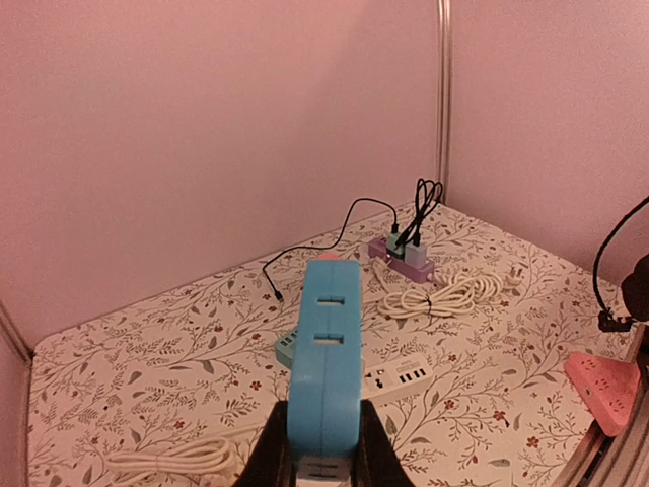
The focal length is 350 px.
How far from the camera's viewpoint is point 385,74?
0.779 meters

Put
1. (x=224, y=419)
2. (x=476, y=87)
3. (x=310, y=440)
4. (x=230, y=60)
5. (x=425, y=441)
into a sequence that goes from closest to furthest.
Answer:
(x=310, y=440)
(x=425, y=441)
(x=224, y=419)
(x=230, y=60)
(x=476, y=87)

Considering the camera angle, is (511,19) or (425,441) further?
(511,19)

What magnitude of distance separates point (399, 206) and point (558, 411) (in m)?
0.709

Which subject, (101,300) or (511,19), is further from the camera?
(511,19)

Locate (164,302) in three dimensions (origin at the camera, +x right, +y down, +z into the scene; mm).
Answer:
(-320, 132, 653)

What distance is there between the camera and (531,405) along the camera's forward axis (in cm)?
38.7

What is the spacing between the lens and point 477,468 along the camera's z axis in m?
0.325

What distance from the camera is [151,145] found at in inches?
22.08

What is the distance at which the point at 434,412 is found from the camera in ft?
1.339

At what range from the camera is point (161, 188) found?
1.976 ft

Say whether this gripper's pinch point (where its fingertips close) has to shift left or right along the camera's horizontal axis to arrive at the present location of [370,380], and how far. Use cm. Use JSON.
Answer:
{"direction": "right", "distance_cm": 6.6}

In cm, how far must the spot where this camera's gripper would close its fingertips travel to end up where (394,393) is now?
37.6

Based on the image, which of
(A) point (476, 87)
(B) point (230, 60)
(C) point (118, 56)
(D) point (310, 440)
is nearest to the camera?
(D) point (310, 440)

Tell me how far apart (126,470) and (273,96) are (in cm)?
68.9

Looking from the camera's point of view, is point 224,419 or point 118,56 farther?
point 118,56

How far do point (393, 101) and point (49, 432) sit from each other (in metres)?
1.004

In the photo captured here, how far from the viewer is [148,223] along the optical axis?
2.011 ft

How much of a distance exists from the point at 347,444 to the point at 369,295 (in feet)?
1.904

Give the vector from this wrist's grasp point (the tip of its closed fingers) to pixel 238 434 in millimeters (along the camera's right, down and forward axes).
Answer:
(-109, 206, 306)

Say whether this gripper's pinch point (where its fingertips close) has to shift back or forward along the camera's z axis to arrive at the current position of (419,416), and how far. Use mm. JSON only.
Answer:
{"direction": "forward", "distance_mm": 314}

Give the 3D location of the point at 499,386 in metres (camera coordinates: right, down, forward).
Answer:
(0.260, 0.215, 0.427)

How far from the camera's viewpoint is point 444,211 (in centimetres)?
94.2

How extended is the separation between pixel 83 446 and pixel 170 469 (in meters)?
0.152

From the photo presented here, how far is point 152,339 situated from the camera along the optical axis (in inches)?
22.08

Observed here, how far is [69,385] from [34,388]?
8.3 centimetres

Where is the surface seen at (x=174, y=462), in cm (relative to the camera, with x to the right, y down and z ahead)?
(-18.7, 28.7, 35.4)
